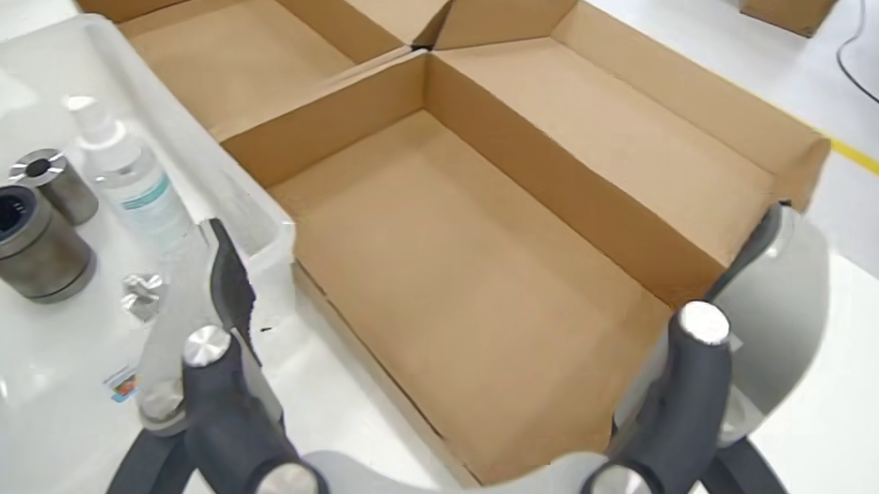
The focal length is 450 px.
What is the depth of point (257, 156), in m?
0.356
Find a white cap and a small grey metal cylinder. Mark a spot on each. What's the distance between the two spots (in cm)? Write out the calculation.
White cap: pixel (111, 148), depth ≈ 25.4 cm
Small grey metal cylinder: pixel (44, 241), depth ≈ 27.6 cm
Offset across the image ≈ 8.6 cm
Depth offset = 27.6 − 25.4 = 2.2 cm
Straight-line distance = √(offset across the image² + depth offset²) = √(8.6² + 2.2²) = 8.9 cm
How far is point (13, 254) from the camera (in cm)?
26.1
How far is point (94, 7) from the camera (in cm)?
47.6
